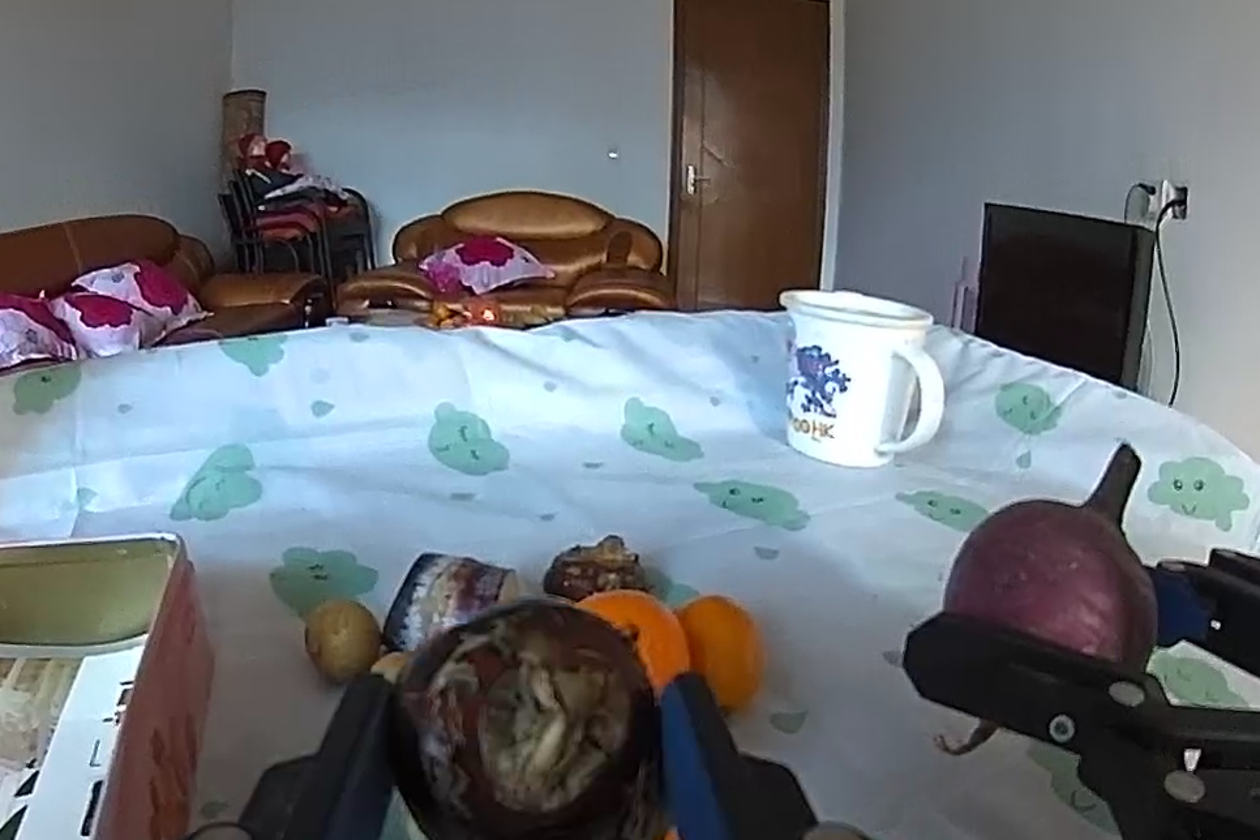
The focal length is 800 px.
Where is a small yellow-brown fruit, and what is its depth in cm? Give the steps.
Position in the image: (343, 639)
Edges: (308, 658), (376, 618)
Size in the image = √((376 - 308)² + (658 - 618)²) = 79 px
Physical size ≈ 2.6 cm
Distance = focal length · physical size / size in the image = 800 · 2.6 / 79 = 26.3 cm
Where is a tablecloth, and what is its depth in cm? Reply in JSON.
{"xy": [552, 437], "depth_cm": 48.9}
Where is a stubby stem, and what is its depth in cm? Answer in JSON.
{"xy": [1117, 480], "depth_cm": 14.1}
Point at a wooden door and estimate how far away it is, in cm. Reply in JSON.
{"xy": [750, 144], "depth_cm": 399.7}
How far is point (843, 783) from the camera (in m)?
0.212
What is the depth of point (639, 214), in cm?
417.7
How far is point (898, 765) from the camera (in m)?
0.216
